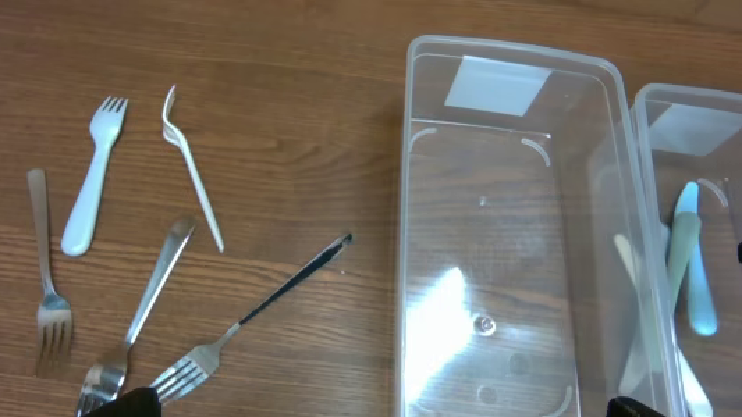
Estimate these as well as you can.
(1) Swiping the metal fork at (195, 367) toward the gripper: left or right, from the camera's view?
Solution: right
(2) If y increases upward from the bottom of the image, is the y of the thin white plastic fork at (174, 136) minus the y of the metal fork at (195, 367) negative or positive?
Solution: positive
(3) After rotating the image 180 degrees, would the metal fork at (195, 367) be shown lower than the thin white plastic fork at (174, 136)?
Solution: no
